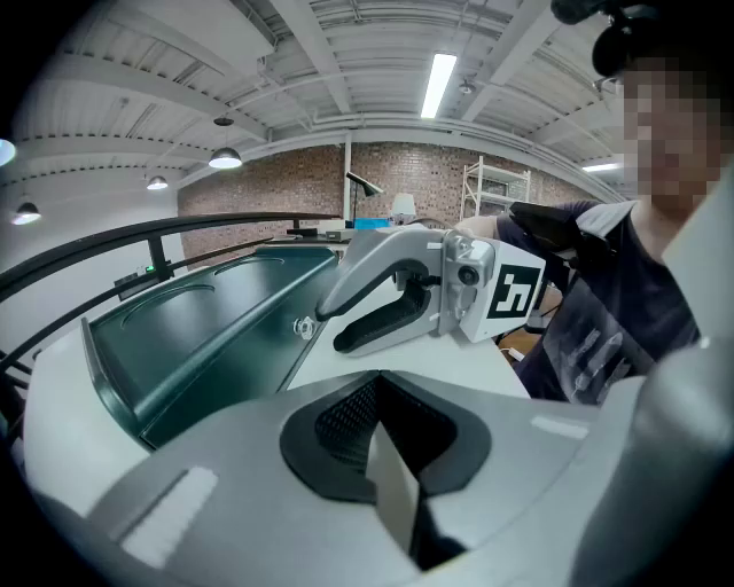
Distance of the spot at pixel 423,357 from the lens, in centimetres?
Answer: The camera is 15.2 centimetres from the spot at pixel 423,357.
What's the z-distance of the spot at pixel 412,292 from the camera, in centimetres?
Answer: It's 16.2 centimetres away.
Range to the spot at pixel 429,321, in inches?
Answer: The depth is 6.2 inches.
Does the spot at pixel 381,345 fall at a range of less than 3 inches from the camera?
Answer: nope
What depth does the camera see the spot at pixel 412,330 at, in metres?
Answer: Somewhere near 0.156 metres.
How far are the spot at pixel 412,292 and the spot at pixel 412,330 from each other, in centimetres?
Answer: Roughly 3.6 centimetres in a straight line.
